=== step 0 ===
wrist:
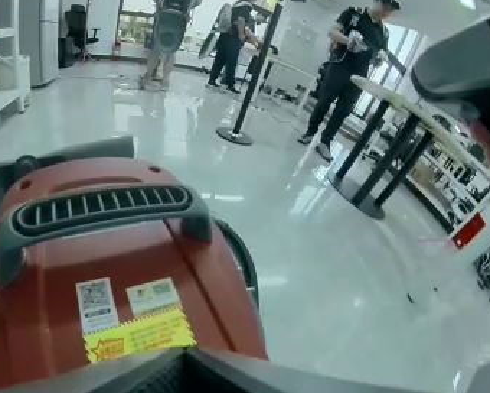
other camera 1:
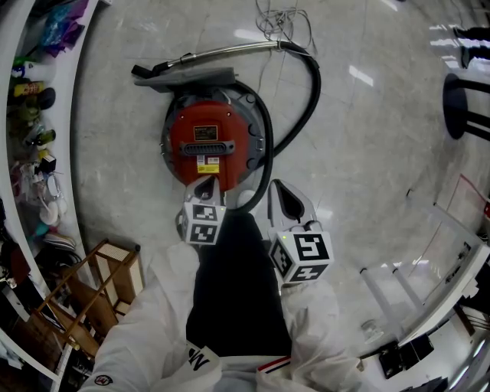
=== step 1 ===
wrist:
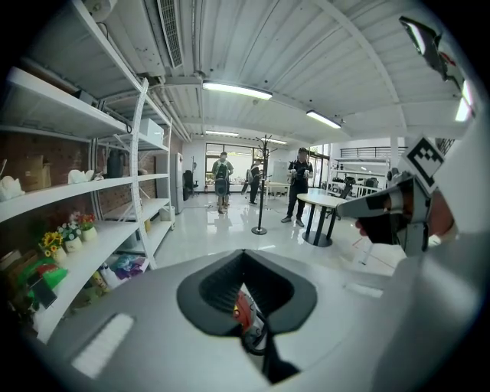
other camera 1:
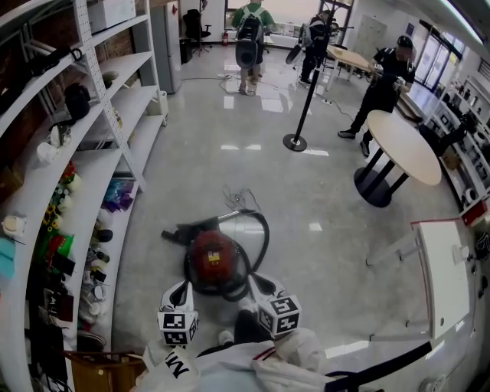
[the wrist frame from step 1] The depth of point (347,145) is 207 inches.
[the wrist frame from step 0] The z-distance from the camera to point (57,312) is 3 inches.
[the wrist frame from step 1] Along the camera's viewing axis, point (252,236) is 75 inches out.
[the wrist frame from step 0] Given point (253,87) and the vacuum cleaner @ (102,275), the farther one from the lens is point (253,87).
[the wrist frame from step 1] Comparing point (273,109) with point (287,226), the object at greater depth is point (273,109).
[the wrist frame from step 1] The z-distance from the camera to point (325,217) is 114 inches.
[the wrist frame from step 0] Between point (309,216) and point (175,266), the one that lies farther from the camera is point (309,216).
